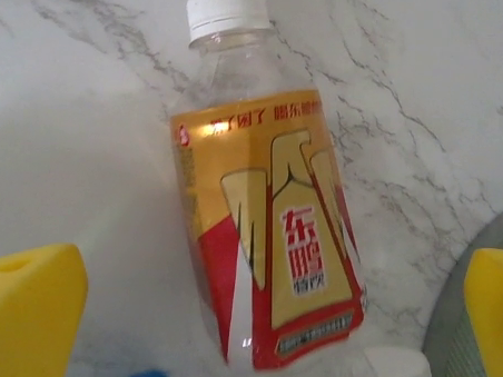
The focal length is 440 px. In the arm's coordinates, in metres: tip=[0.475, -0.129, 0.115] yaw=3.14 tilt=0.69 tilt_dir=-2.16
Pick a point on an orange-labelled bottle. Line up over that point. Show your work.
Orange-labelled bottle: at (270, 247)
Spot straight below the gripper: (209, 230)
Offset right in the picture ≈ 0.017 m
Offset up in the picture ≈ -0.005 m
Picture right, in the arm's axes = (cos(yaw), sin(yaw)) = (cos(3.14), sin(3.14)) = (-1.000, 0.002)
Picture up, in the arm's axes = (-sin(yaw), cos(yaw)) = (-0.002, -1.000)
Move = offset right × picture right + offset up × picture up = 0.017 × (-1.000, 0.002) + (-0.005) × (-0.002, -1.000) = (-0.017, 0.005) m
New position = tip + move = (0.475, -0.129) + (-0.017, 0.005) = (0.458, -0.124) m
Distance to move = √((-0.017)² + 0.005²) = 0.018 m
Lined up before moving (within 0.02 m)? 0.018 < 0.02, so yes
